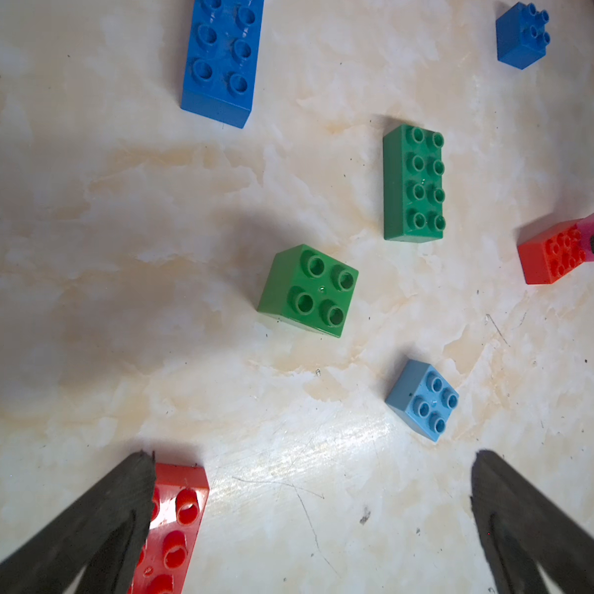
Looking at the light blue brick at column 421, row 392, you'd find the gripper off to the left in this shot.
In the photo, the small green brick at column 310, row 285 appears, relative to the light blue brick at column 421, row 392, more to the left.
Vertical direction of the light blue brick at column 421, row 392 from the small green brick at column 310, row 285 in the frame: down
